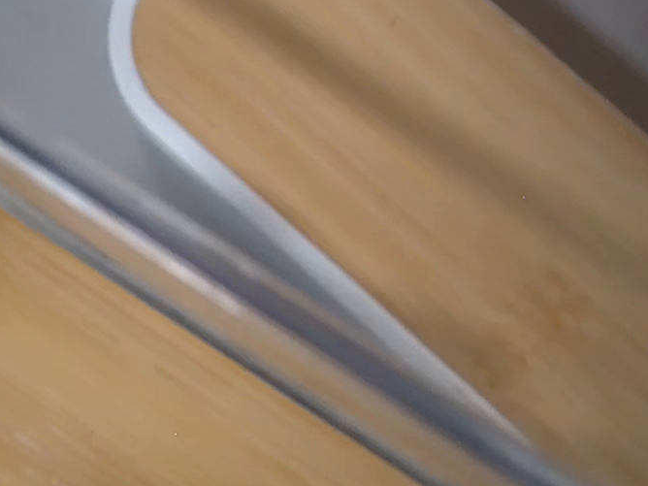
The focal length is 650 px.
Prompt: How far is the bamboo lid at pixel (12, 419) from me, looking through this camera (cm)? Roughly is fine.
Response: 7

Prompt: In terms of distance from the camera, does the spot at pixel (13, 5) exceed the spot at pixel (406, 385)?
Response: Yes

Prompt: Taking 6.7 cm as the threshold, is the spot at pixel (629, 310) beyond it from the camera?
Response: Yes

